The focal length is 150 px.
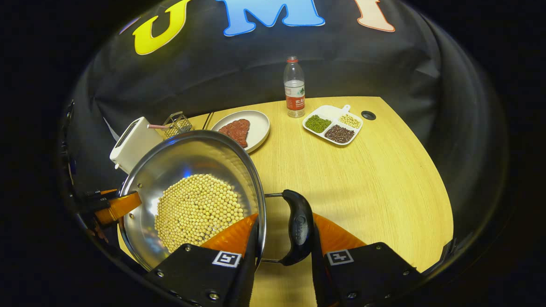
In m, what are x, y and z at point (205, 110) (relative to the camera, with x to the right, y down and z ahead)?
(-0.305, -0.219, 0.601)

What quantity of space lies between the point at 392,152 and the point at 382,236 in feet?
0.822

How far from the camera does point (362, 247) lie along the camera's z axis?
0.060 metres

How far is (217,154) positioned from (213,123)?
1.293 feet

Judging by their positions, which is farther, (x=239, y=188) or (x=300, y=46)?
(x=300, y=46)

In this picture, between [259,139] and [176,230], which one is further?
[259,139]

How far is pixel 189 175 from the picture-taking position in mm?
235

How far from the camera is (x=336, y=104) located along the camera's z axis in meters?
0.499

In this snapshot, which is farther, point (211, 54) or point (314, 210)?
point (211, 54)

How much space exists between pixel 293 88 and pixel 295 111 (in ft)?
0.306

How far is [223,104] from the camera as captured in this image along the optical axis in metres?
0.588

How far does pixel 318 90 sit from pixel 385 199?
49.4 centimetres

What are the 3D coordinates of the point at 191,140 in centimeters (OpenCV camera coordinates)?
(-13.0, -2.4, 21.1)

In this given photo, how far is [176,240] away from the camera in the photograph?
0.498ft

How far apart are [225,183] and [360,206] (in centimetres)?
26.0

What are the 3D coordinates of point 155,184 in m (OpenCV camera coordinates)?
(-0.221, 0.065, 0.208)

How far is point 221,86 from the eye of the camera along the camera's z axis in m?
0.517

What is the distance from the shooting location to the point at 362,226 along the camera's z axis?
21.9 centimetres

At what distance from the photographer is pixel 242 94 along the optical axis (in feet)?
1.818

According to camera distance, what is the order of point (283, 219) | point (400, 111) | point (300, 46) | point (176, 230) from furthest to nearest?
point (400, 111)
point (300, 46)
point (283, 219)
point (176, 230)

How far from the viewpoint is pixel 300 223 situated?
10.4cm

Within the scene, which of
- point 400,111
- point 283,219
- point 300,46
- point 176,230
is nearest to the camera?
point 176,230

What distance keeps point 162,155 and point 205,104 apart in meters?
0.454
